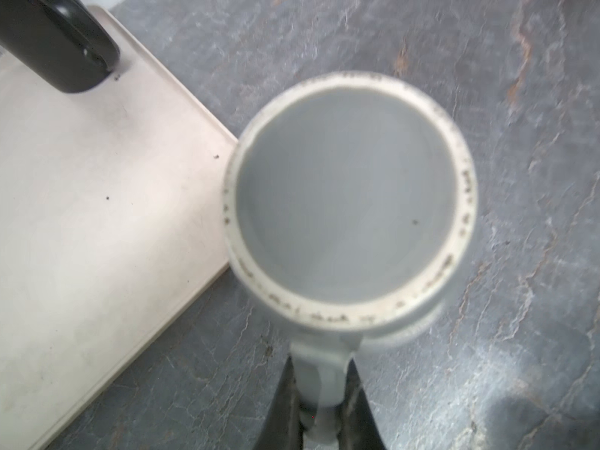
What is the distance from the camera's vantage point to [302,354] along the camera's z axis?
5.8 cm

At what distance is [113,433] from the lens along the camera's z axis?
6.94 inches

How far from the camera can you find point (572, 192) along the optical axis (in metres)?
0.17

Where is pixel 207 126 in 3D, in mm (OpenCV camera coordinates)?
(-85, -87, 242)

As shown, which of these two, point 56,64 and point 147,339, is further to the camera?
point 56,64

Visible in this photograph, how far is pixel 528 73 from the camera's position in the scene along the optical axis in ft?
0.66

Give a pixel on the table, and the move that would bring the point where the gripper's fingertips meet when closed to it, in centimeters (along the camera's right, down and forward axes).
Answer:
(537,156), offset (17.6, -9.9, 8.4)

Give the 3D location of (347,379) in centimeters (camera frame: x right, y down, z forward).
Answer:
(1.4, 4.2, 7.3)

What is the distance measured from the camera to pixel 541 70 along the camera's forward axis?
20.0 cm

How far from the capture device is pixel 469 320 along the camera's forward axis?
154 mm

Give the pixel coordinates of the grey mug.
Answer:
(351, 203)

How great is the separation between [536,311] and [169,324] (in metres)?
0.25

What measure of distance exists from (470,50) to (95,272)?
37.2cm

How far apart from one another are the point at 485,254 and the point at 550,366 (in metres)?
0.07

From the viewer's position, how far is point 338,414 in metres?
0.07

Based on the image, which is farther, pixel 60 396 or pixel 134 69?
pixel 134 69

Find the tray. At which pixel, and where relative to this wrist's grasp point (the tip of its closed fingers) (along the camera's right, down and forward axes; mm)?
[51,195], offset (-232, -75, 155)

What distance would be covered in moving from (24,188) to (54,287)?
0.354 ft

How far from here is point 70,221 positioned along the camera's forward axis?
23.5 cm

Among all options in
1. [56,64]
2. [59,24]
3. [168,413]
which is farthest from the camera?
[56,64]
